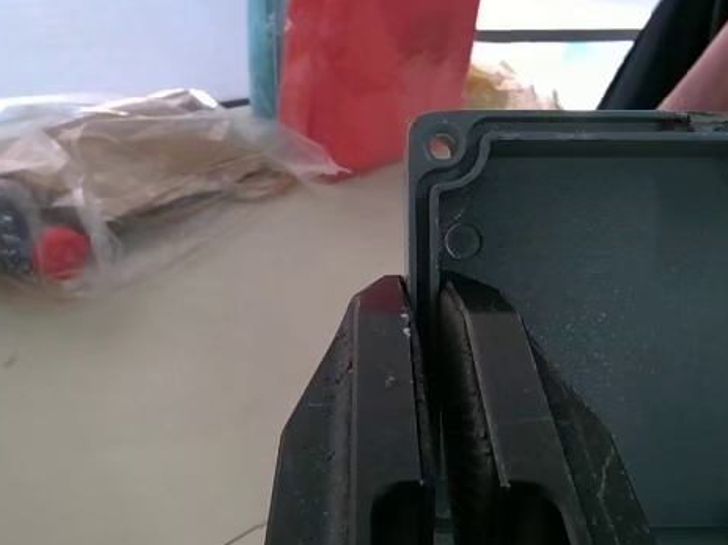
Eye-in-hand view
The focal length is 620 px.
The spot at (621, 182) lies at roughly 4.1 in from the camera.
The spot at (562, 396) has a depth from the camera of 2.7 in.
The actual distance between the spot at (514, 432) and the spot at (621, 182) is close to 2.3 in.
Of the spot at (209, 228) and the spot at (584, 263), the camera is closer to the spot at (584, 263).
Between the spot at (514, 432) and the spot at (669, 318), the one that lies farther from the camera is the spot at (669, 318).
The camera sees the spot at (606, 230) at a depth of 4.1 in.
